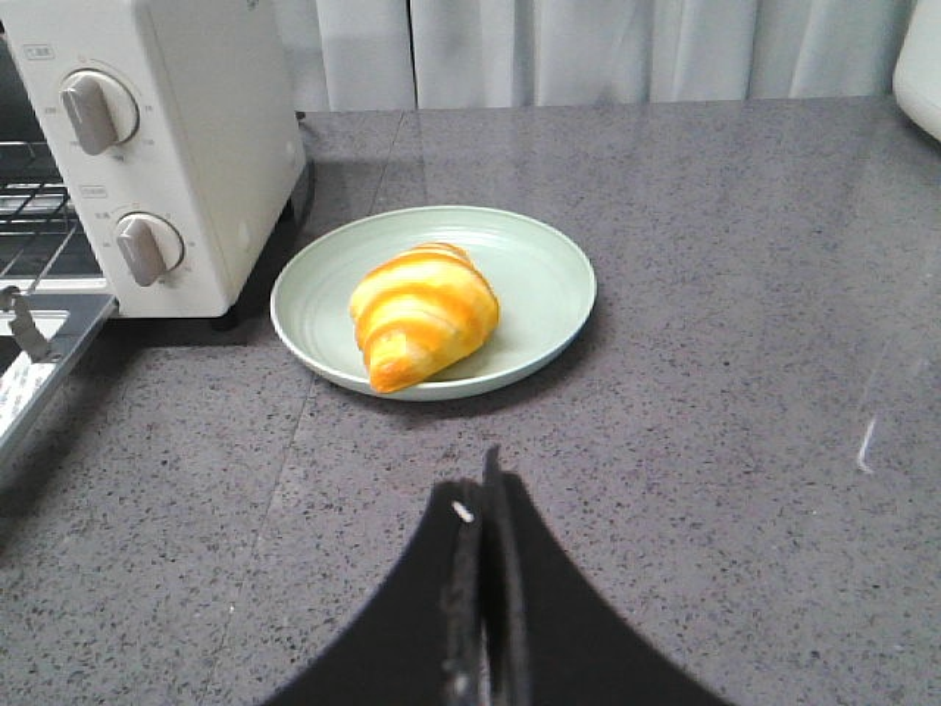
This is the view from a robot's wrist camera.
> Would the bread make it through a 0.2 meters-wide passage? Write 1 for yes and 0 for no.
1
